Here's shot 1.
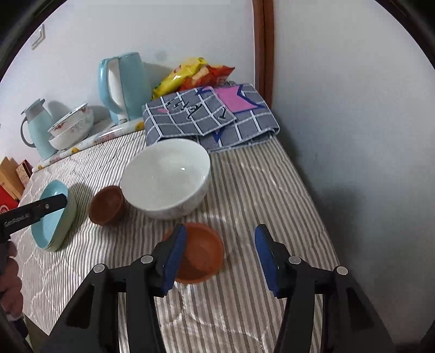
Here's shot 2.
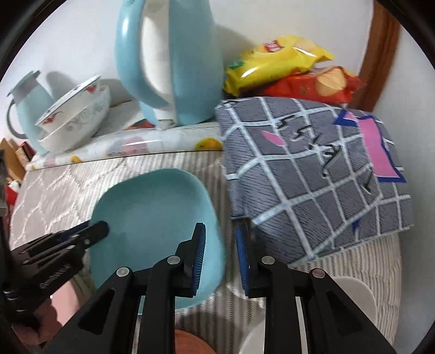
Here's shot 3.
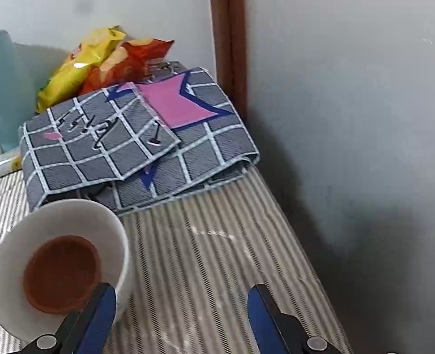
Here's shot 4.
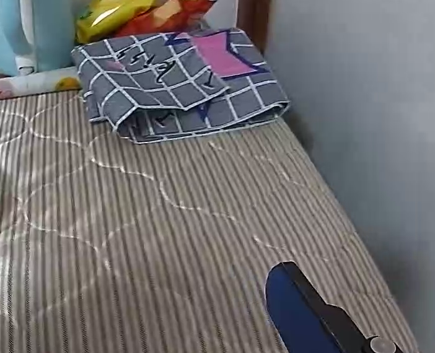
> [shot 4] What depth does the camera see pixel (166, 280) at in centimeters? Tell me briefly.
33.4 centimeters or so.
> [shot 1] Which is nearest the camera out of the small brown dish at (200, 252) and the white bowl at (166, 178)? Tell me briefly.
Should be the small brown dish.
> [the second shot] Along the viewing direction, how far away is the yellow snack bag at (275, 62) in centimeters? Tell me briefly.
About 18.9 centimeters from the camera.
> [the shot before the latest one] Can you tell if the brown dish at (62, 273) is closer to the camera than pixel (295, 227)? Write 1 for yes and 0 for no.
1
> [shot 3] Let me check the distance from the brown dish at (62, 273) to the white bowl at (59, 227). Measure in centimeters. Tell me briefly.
approx 4.3 centimeters
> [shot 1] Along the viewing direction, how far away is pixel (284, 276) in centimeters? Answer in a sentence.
The camera is 6.5 centimeters from pixel (284, 276).
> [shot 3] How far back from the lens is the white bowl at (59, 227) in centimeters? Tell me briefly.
Roughly 20.5 centimeters.
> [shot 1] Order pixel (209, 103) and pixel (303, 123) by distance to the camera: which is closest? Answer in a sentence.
I'd say pixel (209, 103).
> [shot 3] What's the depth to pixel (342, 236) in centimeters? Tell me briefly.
Maybe 36.7 centimeters.
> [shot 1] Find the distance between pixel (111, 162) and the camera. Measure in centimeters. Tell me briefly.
Looks like 31.2 centimeters.
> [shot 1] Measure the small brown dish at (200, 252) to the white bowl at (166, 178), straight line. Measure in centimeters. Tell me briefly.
approx 12.6 centimeters
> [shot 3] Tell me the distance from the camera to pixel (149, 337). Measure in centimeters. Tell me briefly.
Depth: 17.8 centimeters.
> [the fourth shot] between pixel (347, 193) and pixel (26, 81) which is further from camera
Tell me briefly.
Pixel (347, 193).
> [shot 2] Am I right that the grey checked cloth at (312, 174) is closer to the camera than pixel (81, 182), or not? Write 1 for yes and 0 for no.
1
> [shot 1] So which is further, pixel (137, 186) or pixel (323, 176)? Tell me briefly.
Pixel (323, 176).
